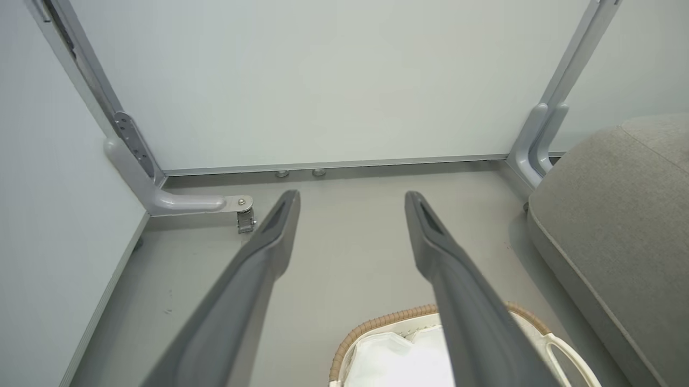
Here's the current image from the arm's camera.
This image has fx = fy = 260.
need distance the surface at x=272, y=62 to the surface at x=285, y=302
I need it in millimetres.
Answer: roughly 460 millimetres
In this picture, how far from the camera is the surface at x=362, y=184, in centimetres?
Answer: That's 74.2 centimetres.
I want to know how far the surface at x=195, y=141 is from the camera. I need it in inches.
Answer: That's 23.2 inches.
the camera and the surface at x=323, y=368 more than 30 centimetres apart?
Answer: yes
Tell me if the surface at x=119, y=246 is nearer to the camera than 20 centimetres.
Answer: no
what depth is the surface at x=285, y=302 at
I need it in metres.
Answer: Maybe 0.497 metres.
